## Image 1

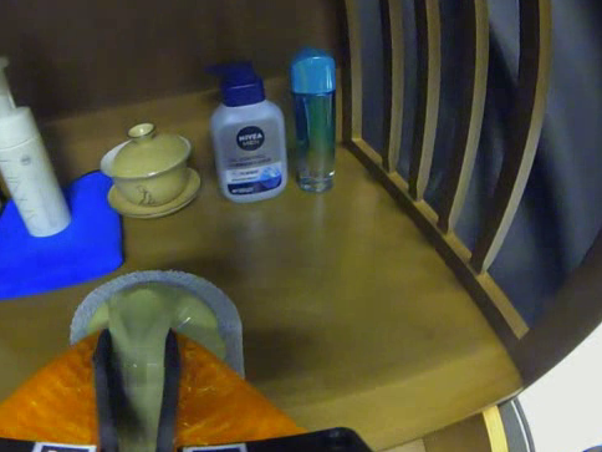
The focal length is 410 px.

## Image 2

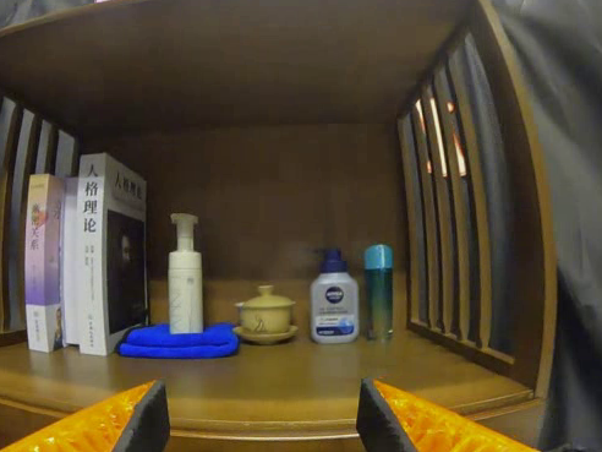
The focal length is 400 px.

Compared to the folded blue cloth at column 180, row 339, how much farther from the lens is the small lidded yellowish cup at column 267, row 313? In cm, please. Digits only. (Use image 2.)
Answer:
7.1
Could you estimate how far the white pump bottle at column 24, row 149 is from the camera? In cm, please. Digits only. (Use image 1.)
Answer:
25.3
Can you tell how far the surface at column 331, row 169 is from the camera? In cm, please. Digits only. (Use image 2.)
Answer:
61.8
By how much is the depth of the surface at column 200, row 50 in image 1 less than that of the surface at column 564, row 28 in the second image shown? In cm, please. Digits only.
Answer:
61.3
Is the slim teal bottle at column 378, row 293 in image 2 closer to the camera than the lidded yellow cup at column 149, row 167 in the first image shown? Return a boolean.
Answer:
false
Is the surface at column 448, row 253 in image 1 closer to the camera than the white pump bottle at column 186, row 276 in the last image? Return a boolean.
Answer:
true
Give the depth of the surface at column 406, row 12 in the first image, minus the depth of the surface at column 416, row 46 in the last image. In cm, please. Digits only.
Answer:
-12.3
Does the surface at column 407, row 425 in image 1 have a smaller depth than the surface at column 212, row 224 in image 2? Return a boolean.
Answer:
true
